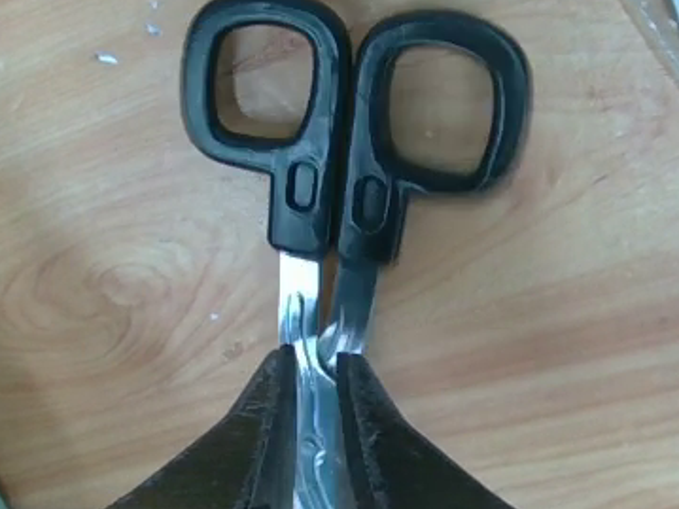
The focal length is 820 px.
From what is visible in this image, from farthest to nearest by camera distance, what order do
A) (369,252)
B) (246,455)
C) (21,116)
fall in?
(21,116) > (369,252) > (246,455)

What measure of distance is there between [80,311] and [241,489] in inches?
4.07

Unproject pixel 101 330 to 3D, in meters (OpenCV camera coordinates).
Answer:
(-0.052, 0.017, 0.178)

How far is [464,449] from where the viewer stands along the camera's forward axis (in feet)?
0.582

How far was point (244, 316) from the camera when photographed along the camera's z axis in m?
0.173

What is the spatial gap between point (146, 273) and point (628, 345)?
10.0cm

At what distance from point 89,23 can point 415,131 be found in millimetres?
66

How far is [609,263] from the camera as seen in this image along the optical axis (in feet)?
0.527

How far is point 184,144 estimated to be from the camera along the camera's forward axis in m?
0.162

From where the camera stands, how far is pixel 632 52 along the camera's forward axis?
0.485 feet

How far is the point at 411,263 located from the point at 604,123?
0.148ft

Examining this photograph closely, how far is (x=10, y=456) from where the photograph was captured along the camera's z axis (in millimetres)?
192

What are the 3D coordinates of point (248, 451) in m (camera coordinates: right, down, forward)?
(-0.011, 0.023, 0.096)

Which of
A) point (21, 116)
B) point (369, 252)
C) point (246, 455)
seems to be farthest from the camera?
point (21, 116)

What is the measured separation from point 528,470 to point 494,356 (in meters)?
0.028

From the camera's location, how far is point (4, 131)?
16.5cm

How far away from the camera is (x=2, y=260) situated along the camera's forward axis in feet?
0.574

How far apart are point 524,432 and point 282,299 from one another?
0.195 feet

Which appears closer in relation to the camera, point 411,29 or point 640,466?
point 411,29

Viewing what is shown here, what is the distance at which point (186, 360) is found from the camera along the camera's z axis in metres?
0.178

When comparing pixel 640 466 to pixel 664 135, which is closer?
pixel 664 135

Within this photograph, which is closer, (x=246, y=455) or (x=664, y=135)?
(x=246, y=455)

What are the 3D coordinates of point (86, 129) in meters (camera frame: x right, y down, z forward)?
(-0.051, -0.025, 0.163)
